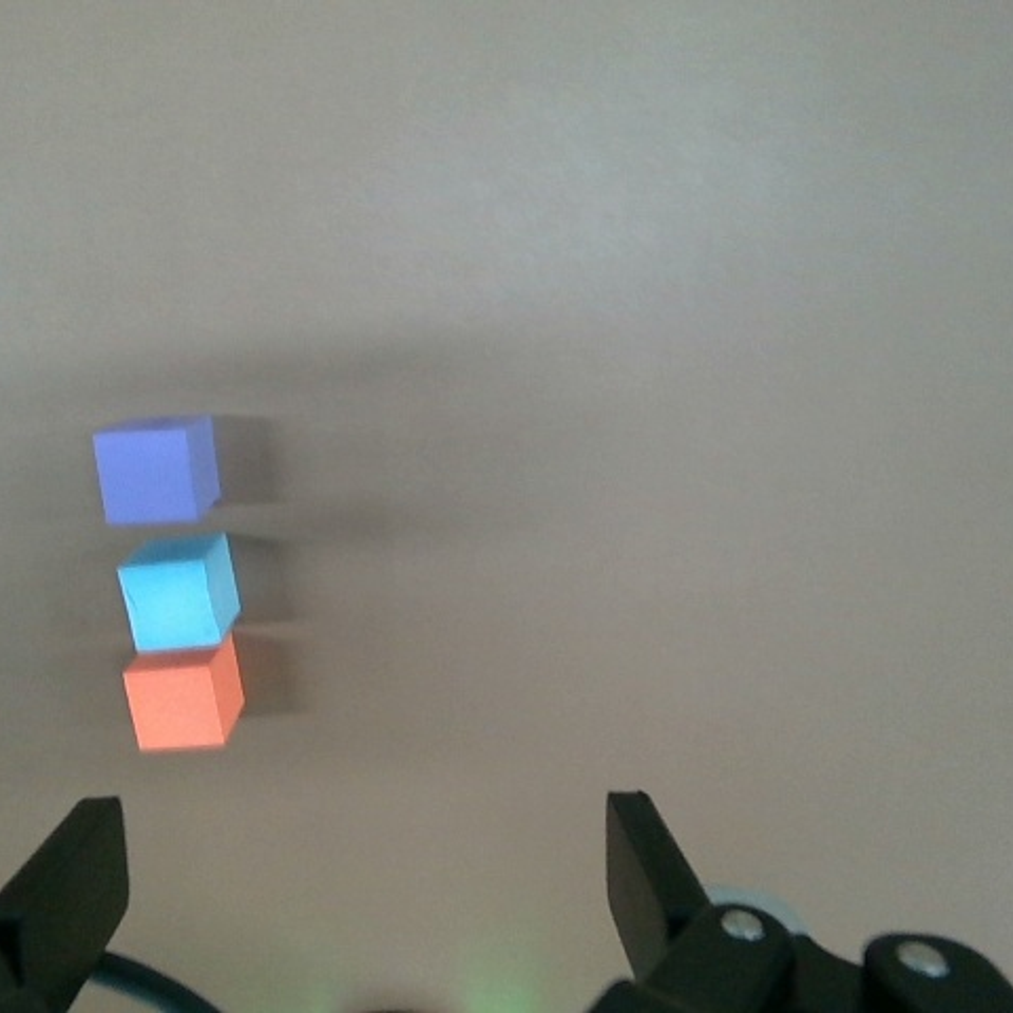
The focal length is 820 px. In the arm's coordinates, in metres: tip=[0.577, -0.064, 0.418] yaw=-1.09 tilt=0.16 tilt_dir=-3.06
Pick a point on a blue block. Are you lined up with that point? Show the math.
Blue block: pixel (178, 581)
Going straight down, the gripper lands at: (436, 436)
Gap right in the image ≈ -0.169 m
Gap up in the image ≈ -0.084 m
Image right, in the arm's axes = (cos(yaw), sin(yaw)) = (cos(-1.09), sin(-1.09)) = (0.462, -0.887)
Image up, in the arm's axes = (-sin(yaw), cos(yaw)) = (0.887, 0.462)
Move = gap right × image right + gap up × image up = -0.169 × (0.462, -0.887) + (-0.084) × (0.887, 0.462) = (-0.153, 0.111) m
New position = tip + move = (0.577, -0.064) + (-0.153, 0.111) = (0.424, 0.047) m
Distance to move = √((-0.153)² + 0.111²) = 0.189 m
Lined up (within 0.02 m)? 0.189 ≥ 0.02, so no
